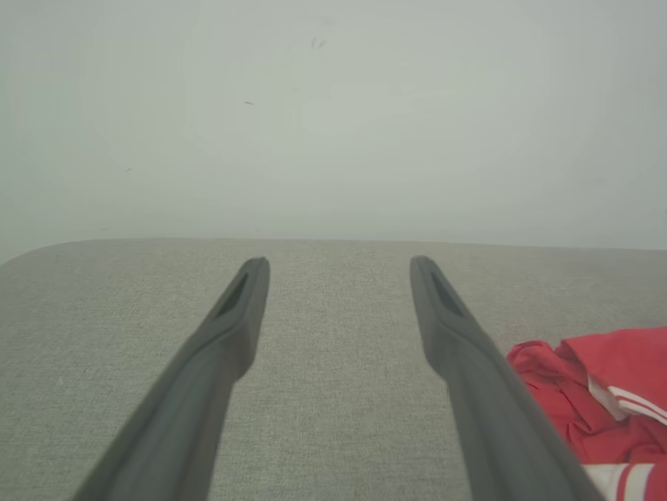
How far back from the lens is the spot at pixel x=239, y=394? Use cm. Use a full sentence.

From the lens, the spot at pixel x=239, y=394 is about 26.3 centimetres away.

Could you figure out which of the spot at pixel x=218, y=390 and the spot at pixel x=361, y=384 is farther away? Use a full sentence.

Seen from the camera, of the spot at pixel x=218, y=390 and the spot at pixel x=361, y=384 the further one is the spot at pixel x=361, y=384.

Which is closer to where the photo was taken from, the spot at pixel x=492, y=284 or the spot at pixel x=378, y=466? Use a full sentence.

Weighing the spot at pixel x=492, y=284 against the spot at pixel x=378, y=466 for camera distance, the nearer is the spot at pixel x=378, y=466.

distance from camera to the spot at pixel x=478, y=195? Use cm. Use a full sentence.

The spot at pixel x=478, y=195 has a depth from the camera of 66.3 centimetres.

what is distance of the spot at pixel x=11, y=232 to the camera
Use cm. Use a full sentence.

The scene depth at the spot at pixel x=11, y=232 is 66.6 centimetres.

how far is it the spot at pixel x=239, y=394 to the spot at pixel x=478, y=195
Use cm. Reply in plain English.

Straight-line distance, the spot at pixel x=239, y=394 to the spot at pixel x=478, y=195: 56.6 centimetres.

